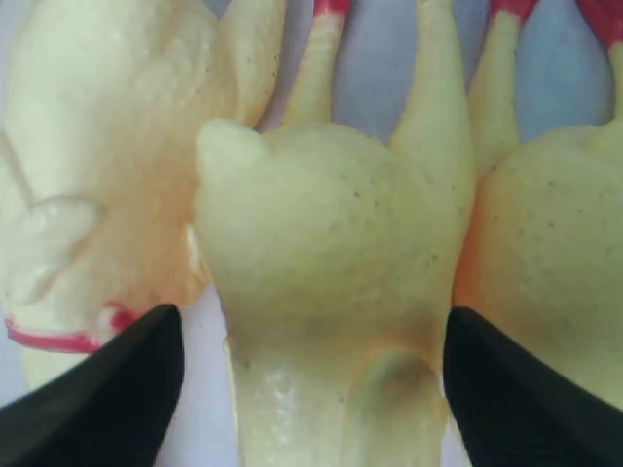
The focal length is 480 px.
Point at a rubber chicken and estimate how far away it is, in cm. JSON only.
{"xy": [329, 229], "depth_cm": 11.7}
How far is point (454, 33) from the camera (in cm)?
17.0
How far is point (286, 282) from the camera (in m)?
0.118
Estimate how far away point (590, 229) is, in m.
0.122
